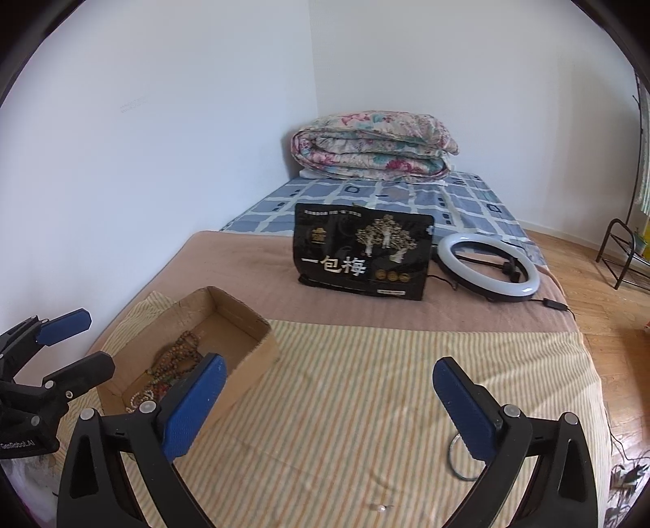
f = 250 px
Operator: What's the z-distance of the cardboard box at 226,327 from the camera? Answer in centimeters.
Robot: Approx. 38.1 cm.
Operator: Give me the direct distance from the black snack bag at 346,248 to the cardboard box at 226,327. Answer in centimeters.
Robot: Approx. 23.7 cm.
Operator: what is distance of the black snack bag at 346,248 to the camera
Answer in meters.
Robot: Approx. 0.413 m.
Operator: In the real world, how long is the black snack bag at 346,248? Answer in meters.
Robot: Approx. 0.232 m.
